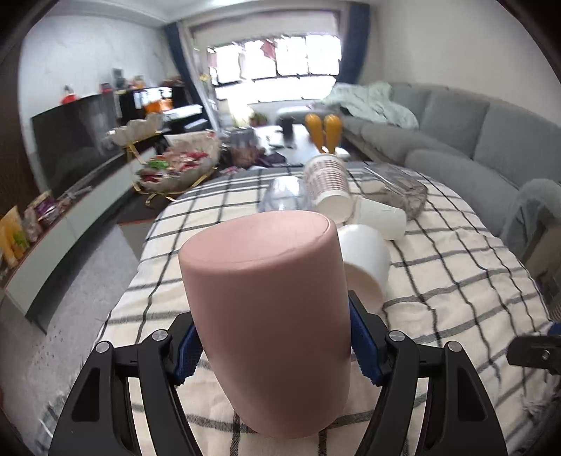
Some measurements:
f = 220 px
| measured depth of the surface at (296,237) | 7.5 cm |
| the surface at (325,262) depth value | 7.2 cm |
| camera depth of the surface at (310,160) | 31.7 cm |
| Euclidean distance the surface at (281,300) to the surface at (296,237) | 2.3 cm |
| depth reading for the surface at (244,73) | 331.3 cm |
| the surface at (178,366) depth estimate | 6.2 cm |
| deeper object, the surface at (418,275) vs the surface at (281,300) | the surface at (418,275) |
